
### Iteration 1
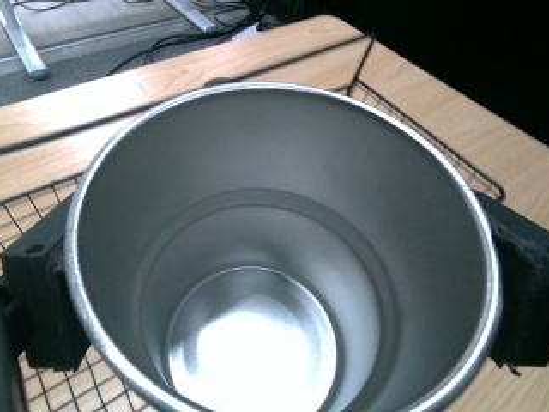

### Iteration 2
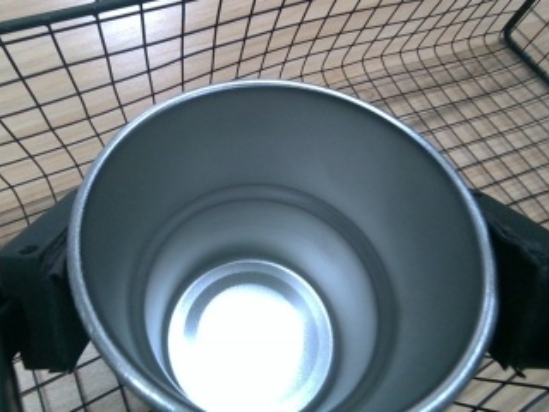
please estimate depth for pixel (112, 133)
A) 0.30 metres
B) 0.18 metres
B)
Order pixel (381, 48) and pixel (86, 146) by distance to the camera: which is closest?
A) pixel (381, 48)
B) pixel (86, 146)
B)
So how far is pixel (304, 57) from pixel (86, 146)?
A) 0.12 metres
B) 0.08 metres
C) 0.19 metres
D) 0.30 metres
A)
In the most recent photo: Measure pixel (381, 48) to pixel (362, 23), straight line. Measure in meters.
0.02 metres
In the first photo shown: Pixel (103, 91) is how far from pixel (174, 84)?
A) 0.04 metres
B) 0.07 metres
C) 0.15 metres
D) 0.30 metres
B)
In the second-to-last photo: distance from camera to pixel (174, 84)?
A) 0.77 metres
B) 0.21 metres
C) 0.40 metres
C)
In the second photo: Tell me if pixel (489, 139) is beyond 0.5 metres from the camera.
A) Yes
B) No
B)
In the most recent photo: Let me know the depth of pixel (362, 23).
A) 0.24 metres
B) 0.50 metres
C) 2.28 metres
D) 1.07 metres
A)
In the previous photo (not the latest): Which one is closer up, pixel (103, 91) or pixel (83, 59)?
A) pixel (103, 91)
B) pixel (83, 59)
A)
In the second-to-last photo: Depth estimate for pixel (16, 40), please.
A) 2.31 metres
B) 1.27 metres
B)
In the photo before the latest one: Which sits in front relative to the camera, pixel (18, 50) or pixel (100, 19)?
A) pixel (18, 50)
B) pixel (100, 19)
A)
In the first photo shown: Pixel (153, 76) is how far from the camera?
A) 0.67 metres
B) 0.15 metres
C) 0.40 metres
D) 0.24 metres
C)
